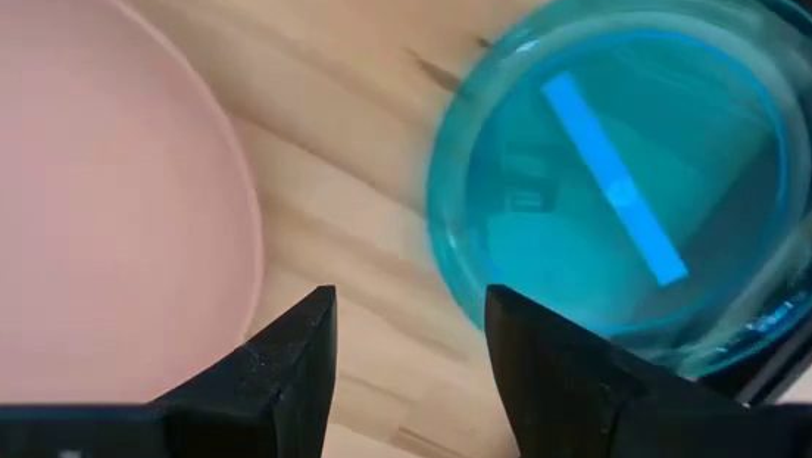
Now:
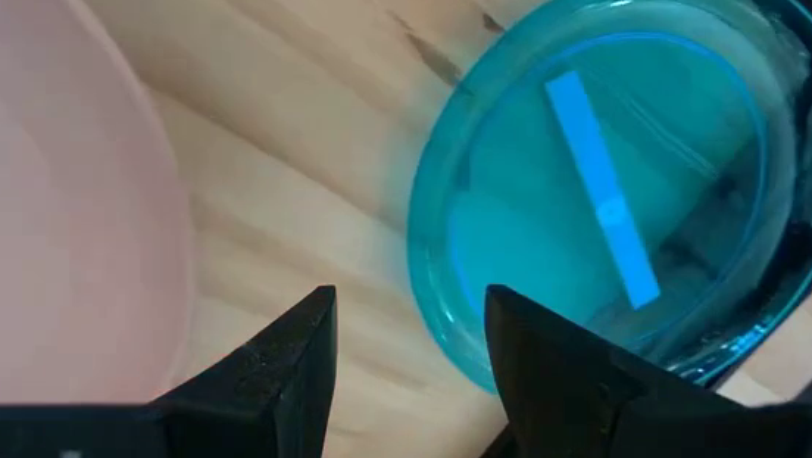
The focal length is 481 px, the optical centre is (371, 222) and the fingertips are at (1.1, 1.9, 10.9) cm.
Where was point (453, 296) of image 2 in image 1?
[481, 274]
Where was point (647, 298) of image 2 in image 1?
[673, 275]
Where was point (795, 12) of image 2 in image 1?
[784, 7]
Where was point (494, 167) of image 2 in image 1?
[504, 160]
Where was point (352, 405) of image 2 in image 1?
[406, 374]
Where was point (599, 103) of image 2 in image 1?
[596, 102]
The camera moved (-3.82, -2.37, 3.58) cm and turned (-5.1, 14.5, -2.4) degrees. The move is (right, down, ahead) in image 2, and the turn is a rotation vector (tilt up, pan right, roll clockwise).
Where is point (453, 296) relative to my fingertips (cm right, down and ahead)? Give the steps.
Match in image 1: (481, 274)
Lens distortion: small
With the camera's turn undone = (481, 274) rotated by (5.1, -14.5, 2.4) degrees = (356, 232)
Parallax in x = 356 - 453 = -97 px
Pixels from centre = 356 - 371 = -15 px
Depth = (focal length * move right - pixels from centre * move ahead) / parallax = (481 * (-3.82) - (-15) * 3.58) / (-97) = (-1837.42 - (-53.7)) / (-97) = -1783.72 / (-97) = 18.4 cm
Right of the camera = (x - centre x) * depth / focal length = (453 - 371) * 18.4 / 481 = 3.1 cm
Down from the camera = (y - centre y) * depth / focal length = (296 - 222) * 18.4 / 481 = 2.8 cm
Offset = (right, down, depth) - fingertips = (3.1, 2.8, 18.4) - (1.1, 1.9, 10.9) = (2.0, 0.9, 7.5) cm
Between the fingers? no
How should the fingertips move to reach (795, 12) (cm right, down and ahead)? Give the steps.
Match in image 1: (784, 7)
Lens distortion: small
With the camera's turn undone = (784, 7) rotated by (5.1, -14.5, 2.4) degrees = (626, 7)
Parallax in x = 626 - 795 = -169 px
Pixels from centre = 626 - 371 = 255 px
Depth = (focal length * move right - pixels from centre * move ahead) / parallax = (481 * (-3.82) - 255 * 3.58) / (-169) = (-1837.42 - 912.9) / (-169) = -2750.32 / (-169) = 16.3 cm
Right of the camera ≈ 14.5 cm
Down from the camera ≈ -7.2 cm
Offset = (right, down, depth) - fingertips = (14.5, -7.2, 16.3) - (1.1, 1.9, 10.9) = (13.4, -9.1, 5.4) cm
Between the fingers? no
